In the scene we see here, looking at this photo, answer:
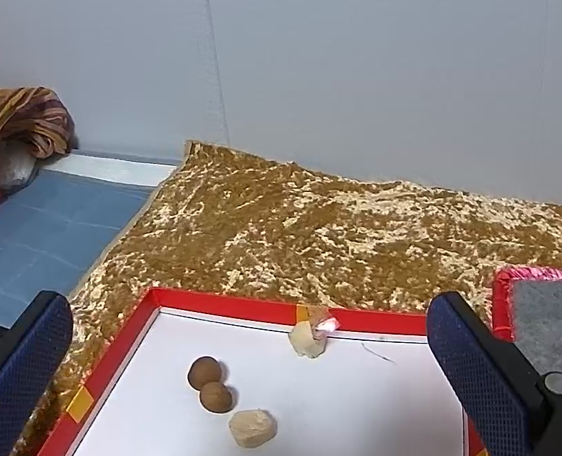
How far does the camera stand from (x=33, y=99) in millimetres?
530

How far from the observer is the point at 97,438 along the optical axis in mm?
248

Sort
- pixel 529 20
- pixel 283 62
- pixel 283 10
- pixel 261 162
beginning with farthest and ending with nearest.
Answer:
1. pixel 261 162
2. pixel 283 62
3. pixel 283 10
4. pixel 529 20

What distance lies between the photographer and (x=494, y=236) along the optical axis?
388 millimetres

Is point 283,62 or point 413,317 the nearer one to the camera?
point 413,317

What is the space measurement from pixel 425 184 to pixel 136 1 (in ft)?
1.34

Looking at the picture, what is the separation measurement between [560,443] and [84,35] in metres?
0.62

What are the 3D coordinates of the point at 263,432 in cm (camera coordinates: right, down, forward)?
(-0.9, 12.9, 24.4)

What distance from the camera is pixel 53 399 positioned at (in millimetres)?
271

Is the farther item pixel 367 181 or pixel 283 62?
pixel 367 181

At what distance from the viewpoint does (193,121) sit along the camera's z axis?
519 millimetres

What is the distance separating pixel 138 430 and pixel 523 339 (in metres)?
0.29

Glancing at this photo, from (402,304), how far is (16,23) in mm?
659

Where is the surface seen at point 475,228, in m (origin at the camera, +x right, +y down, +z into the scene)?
(0.196, 0.005, 0.398)

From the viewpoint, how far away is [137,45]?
0.48 meters

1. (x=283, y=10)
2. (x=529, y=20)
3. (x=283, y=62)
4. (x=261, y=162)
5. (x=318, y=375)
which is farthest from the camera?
(x=261, y=162)

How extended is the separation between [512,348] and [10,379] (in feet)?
0.35

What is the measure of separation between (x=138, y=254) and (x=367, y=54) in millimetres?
312

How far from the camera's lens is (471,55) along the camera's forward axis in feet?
1.21

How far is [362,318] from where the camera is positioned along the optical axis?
1.013ft

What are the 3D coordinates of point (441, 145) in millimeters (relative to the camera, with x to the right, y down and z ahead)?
(176, -85, 433)

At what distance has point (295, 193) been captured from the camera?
458 millimetres

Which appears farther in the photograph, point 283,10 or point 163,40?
point 163,40
